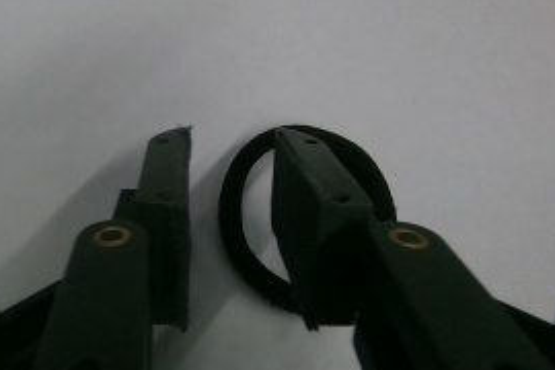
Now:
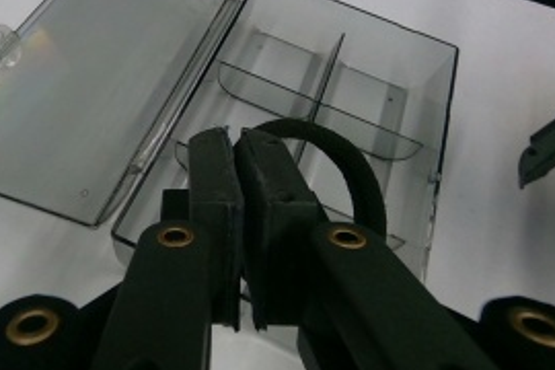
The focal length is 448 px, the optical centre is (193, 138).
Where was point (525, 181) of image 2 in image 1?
moved
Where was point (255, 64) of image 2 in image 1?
out of view
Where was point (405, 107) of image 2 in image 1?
out of view
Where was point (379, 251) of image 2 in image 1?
on the gripper
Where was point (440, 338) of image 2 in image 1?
on the gripper
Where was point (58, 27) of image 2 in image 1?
out of view
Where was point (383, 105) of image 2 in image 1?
out of view
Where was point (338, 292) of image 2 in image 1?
on the gripper
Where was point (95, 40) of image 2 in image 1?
out of view
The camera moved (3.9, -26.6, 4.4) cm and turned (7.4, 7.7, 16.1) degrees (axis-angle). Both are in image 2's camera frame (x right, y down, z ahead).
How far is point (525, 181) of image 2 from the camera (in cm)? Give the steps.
Same point in image 1: it moved, so can't triangulate
Estimated depth ≈ 20.4 cm
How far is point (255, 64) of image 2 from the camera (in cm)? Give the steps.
Same point in image 1: out of view, so can't triangulate
Estimated depth ≈ 28.4 cm
